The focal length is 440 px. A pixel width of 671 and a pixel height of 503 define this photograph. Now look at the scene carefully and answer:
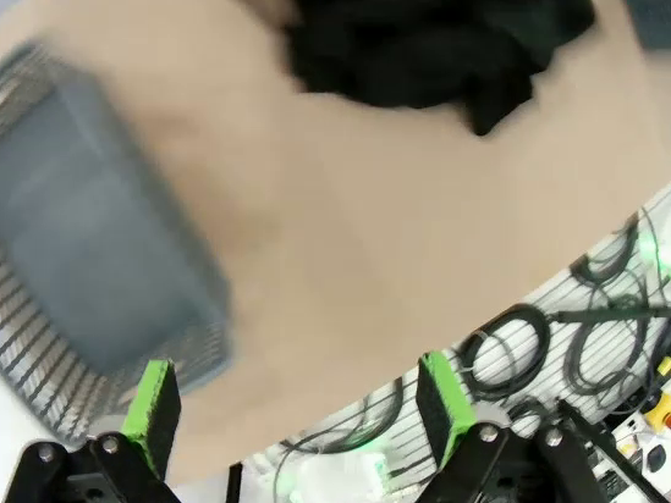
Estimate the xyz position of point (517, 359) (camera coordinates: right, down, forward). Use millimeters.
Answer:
(321, 191, 721)

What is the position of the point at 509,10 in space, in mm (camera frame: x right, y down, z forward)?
(133, -182, 284)

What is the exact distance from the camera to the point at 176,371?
38.1cm

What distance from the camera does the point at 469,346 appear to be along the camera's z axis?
26.88 inches

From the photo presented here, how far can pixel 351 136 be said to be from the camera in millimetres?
425

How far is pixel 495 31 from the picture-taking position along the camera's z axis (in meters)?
0.287

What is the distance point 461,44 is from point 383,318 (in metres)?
0.303

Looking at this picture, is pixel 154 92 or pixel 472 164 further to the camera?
pixel 472 164

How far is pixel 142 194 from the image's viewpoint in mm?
331

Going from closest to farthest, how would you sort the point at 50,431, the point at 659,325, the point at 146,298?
the point at 50,431, the point at 146,298, the point at 659,325

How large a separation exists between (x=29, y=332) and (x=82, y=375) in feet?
0.266

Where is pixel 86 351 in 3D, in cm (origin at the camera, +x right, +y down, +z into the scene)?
(-28.4, 11.5, 44.3)

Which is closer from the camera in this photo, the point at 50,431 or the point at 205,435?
the point at 50,431

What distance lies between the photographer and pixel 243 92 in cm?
39.5

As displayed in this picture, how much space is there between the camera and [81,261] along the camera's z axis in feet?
1.360

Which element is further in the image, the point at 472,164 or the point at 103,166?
the point at 472,164

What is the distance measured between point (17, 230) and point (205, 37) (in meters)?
0.286

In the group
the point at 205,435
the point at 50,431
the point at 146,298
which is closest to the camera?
the point at 50,431

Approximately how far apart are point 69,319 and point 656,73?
80.5 centimetres

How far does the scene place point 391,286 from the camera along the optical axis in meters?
0.483

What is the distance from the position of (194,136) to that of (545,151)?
383 millimetres

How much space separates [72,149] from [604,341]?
3.029ft

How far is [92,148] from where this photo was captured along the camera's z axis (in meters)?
0.383
